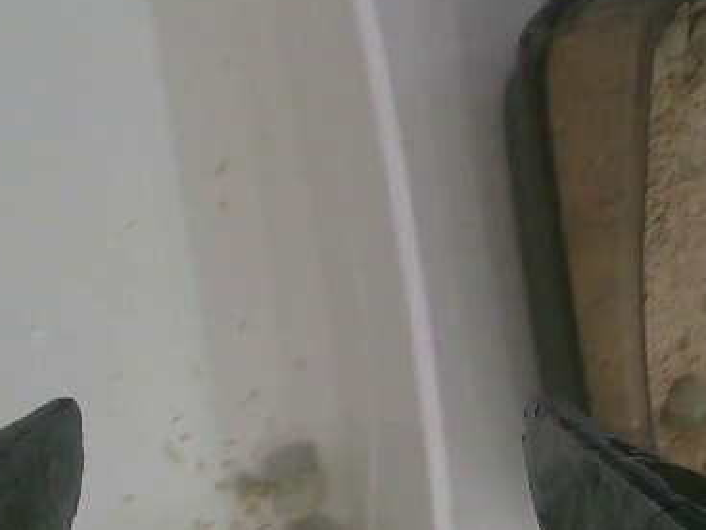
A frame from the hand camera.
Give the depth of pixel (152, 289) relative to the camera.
377 millimetres.

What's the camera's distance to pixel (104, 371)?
367 millimetres.

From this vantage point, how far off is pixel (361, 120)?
343 millimetres.

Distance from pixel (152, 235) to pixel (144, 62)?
88 millimetres.

